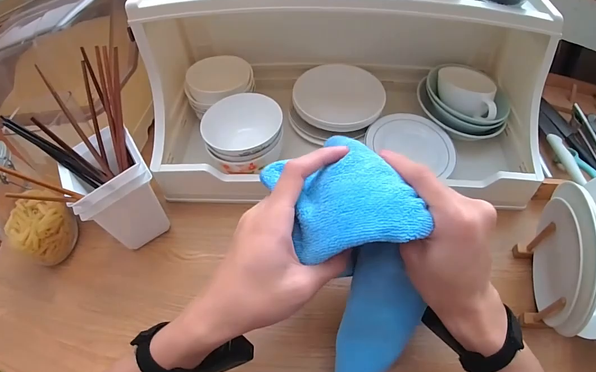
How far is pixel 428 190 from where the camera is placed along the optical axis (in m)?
0.22

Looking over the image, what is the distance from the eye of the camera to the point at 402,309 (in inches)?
11.21

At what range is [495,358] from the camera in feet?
0.73

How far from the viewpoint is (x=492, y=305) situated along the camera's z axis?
8.81 inches

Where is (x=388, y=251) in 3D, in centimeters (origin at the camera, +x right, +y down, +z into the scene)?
(7.5, 5.2, 27.2)

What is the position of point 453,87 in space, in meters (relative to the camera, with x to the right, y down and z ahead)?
(0.255, -0.161, 0.504)

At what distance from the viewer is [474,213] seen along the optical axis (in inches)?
7.97

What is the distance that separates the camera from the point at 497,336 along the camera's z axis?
0.22 m

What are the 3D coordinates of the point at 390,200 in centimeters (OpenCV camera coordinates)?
(5.9, 0.9, 21.3)

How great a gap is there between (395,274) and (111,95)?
1.193ft

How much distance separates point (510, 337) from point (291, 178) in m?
0.22

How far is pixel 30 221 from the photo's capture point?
38.0 cm

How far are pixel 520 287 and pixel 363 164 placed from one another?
35.6 centimetres

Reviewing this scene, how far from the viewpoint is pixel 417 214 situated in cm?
21.1

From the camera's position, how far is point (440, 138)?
19.45 inches
